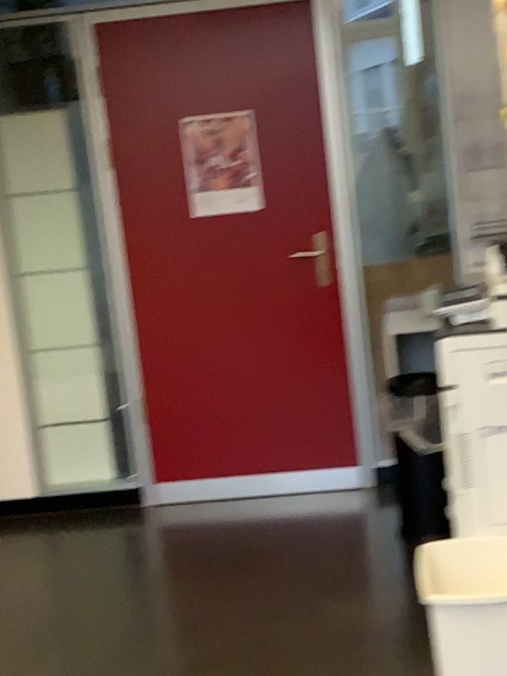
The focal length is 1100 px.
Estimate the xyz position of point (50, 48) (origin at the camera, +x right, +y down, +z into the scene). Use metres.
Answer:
(-0.89, -1.27, 4.86)

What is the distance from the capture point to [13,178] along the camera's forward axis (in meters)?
4.91

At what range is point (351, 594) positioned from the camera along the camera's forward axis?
12.2 ft

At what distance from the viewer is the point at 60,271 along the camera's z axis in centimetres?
498

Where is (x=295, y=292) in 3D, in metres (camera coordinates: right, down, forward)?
(0.18, -0.20, 4.74)

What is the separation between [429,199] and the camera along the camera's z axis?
4708mm

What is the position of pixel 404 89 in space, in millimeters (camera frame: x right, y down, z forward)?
(637, -1053, 4609)

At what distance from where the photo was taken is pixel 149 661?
3.40 metres

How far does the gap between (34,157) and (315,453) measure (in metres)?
1.80

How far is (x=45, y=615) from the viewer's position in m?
3.86

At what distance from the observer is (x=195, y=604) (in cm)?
380

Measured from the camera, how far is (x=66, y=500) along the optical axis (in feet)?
16.6

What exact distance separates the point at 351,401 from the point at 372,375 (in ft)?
0.48

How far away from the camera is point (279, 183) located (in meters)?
4.67
